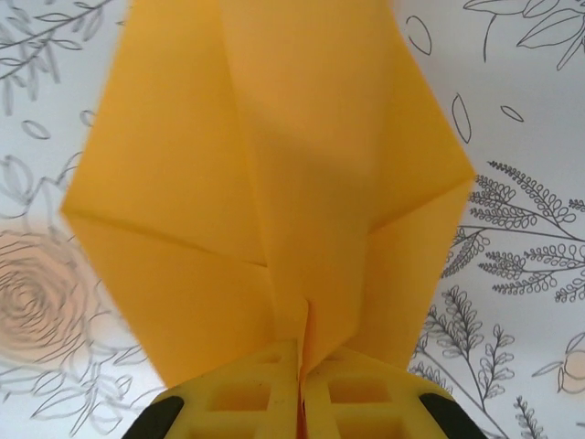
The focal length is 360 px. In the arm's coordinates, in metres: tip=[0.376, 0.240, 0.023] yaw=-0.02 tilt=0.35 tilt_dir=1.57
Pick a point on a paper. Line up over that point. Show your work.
Paper: pixel (518, 86)
Going straight down, the gripper lands at: (299, 339)
Error right in the picture ≈ 0.061 m
Error up in the picture ≈ 0.070 m
Picture right, in the arm's axes = (cos(yaw), sin(yaw)) = (cos(-0.02), sin(-0.02)) = (1.000, -0.020)
Picture up, in the arm's axes = (-sin(yaw), cos(yaw)) = (0.020, 1.000)
Move = error right × picture right + error up × picture up = 0.061 × (1.000, -0.020) + 0.070 × (0.020, 1.000) = (0.062, 0.069) m
Target = tip + move = (0.376, 0.240) + (0.062, 0.069) = (0.438, 0.309) m
Distance to move = √(0.062² + 0.069²) = 0.093 m
Already lined up (within 0.02 m)? 0.093 ≥ 0.02, so no
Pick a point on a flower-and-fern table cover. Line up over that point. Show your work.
Flower-and-fern table cover: pixel (503, 61)
Going straight down, the gripper lands at: (299, 339)
Error right in the picture ≈ 0.055 m
Error up in the picture ≈ 0.076 m
Picture right, in the arm's axes = (cos(yaw), sin(yaw)) = (cos(-0.02), sin(-0.02)) = (1.000, -0.020)
Picture up, in the arm's axes = (-sin(yaw), cos(yaw)) = (0.020, 1.000)
Move = error right × picture right + error up × picture up = 0.055 × (1.000, -0.020) + 0.076 × (0.020, 1.000) = (0.057, 0.075) m
Target = tip + move = (0.376, 0.240) + (0.057, 0.075) = (0.433, 0.315) m
Distance to move = √(0.057² + 0.075²) = 0.094 m
Already lined up (within 0.02 m)? 0.094 ≥ 0.02, so no
